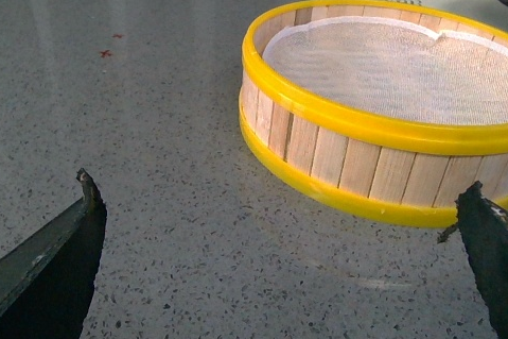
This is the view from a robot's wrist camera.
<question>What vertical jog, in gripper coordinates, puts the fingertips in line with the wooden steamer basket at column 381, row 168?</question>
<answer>You'd move 2.5 in down.</answer>
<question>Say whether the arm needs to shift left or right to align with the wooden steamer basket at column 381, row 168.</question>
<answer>Right, as far as I can tell.</answer>
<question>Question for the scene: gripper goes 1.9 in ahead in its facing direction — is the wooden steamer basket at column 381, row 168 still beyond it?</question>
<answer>yes</answer>
